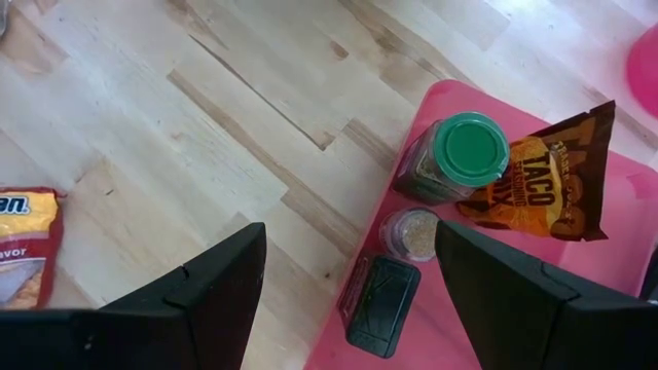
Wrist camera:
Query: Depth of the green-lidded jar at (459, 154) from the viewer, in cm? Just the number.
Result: 19
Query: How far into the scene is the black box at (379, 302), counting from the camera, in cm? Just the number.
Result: 20
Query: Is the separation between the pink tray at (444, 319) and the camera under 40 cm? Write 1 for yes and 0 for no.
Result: 1
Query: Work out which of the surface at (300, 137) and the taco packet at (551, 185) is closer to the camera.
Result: taco packet at (551, 185)
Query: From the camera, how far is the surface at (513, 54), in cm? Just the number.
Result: 32
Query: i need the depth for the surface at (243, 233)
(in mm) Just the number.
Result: 97
